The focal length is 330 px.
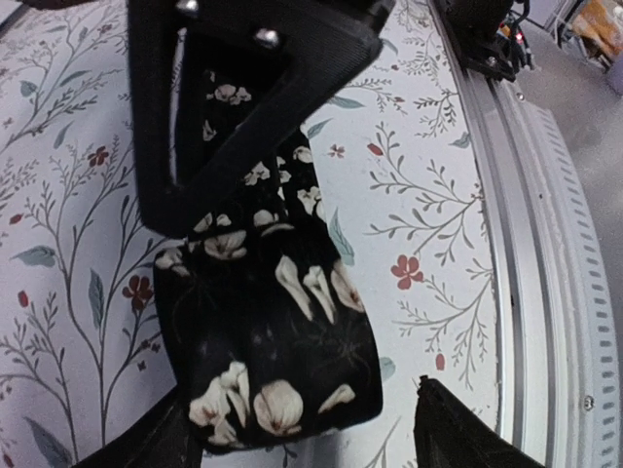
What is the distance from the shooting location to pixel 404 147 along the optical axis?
20.6cm

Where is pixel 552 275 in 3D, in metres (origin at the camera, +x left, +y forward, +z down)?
(-0.164, 0.181, 0.031)

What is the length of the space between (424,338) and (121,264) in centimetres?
15.1

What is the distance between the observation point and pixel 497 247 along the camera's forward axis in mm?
183

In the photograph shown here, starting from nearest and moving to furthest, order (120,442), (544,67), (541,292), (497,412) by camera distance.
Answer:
(120,442) → (497,412) → (541,292) → (544,67)

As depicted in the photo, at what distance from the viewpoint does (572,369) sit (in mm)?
151

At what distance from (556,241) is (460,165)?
0.09 m

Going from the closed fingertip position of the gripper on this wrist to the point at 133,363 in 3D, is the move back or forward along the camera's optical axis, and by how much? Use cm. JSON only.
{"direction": "forward", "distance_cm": 2.9}

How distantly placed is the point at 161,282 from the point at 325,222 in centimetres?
9.3

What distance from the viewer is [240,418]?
80 millimetres

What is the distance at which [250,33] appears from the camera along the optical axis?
0.07 metres

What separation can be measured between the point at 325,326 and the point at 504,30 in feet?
1.36

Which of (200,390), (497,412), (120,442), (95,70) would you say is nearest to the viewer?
(120,442)

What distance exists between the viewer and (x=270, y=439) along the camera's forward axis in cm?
8.3

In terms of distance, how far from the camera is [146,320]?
13.2 centimetres

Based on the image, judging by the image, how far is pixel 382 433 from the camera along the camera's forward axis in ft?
0.41

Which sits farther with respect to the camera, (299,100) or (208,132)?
(208,132)

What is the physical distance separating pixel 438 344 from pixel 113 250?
0.547 ft

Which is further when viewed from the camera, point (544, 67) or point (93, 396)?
point (544, 67)

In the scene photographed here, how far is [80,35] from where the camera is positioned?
217mm

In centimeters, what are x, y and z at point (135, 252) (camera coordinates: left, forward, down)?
(8.3, 14.5, 1.1)

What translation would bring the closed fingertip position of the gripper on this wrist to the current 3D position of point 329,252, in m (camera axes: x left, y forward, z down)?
(-0.007, 0.015, -0.044)

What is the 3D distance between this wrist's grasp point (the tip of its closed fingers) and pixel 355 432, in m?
0.05

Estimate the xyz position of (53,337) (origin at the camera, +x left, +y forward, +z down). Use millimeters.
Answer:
(119, 118, 51)

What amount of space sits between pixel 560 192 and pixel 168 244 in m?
0.29

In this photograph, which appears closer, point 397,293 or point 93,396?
point 93,396

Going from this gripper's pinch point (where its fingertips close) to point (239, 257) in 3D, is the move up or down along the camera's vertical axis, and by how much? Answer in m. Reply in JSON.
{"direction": "up", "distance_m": 0.043}
